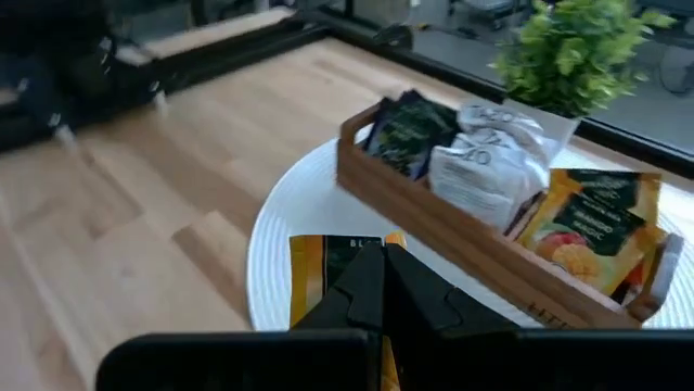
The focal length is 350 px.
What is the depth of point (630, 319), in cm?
19.7
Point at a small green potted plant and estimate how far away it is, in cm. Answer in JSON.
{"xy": [565, 70], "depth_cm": 26.2}
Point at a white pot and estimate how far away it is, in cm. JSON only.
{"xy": [560, 126], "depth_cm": 31.9}
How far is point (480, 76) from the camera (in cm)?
48.6
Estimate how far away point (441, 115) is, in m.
0.300
